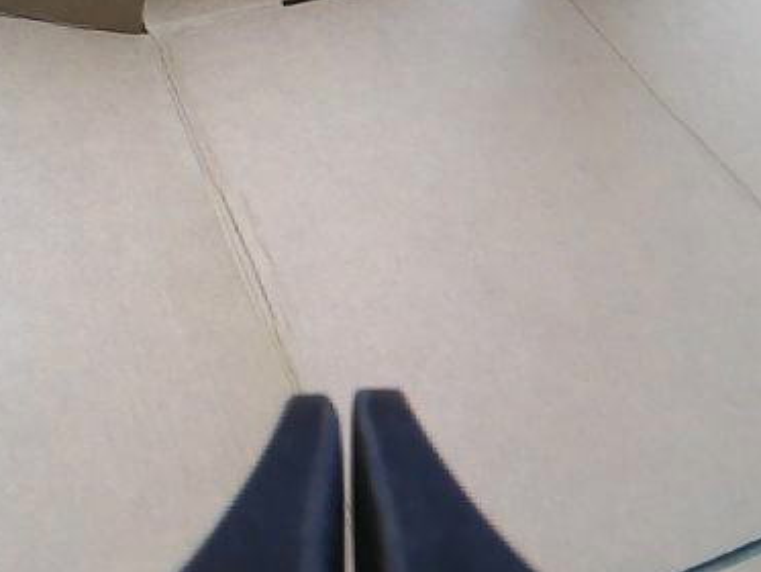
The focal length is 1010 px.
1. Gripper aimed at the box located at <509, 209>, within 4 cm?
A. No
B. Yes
A
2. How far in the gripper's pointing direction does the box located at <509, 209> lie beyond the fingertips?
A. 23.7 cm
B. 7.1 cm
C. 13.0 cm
A
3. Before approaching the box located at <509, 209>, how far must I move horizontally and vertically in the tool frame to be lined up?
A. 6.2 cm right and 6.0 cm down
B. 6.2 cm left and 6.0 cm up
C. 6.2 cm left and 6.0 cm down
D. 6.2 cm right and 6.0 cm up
A
